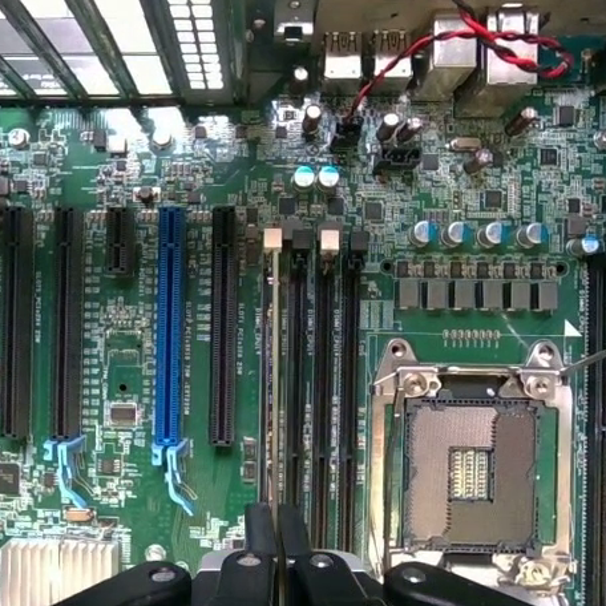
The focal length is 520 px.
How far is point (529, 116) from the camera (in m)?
0.190
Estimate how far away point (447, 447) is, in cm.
20.1
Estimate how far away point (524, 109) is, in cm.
19.1
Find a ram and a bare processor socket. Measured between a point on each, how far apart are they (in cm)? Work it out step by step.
Ram: pixel (270, 379), depth ~ 20.4 cm
Bare processor socket: pixel (471, 472), depth ~ 20.0 cm
Gap across the image ~ 8.5 cm
Depth gap = 20.4 - 20.0 = 0.4 cm
Straight-line distance = sqrt(gap across the image**2 + depth gap**2) = sqrt(8.5**2 + 0.4**2) = 8.5 cm
